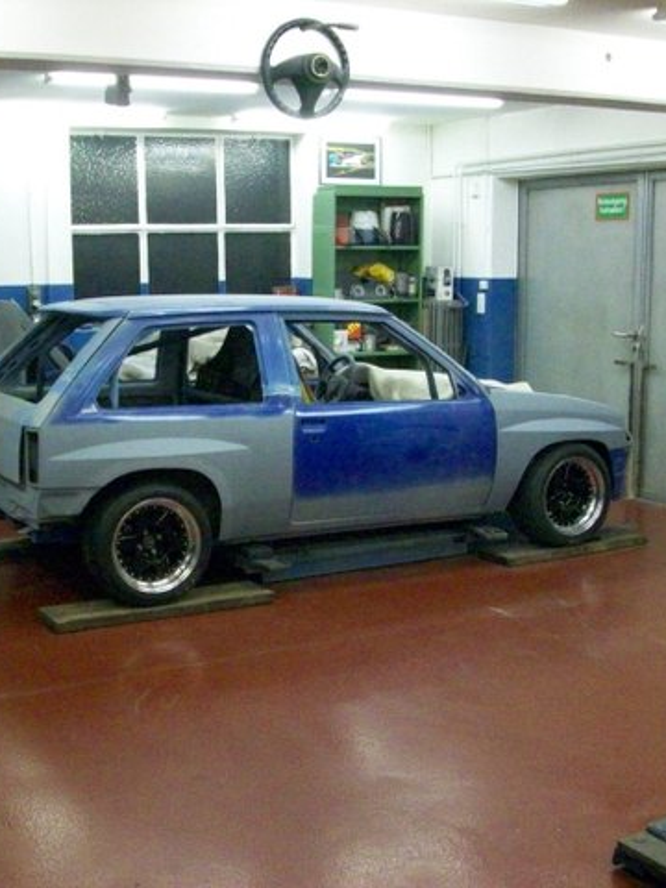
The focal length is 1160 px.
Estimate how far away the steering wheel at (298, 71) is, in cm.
442.0
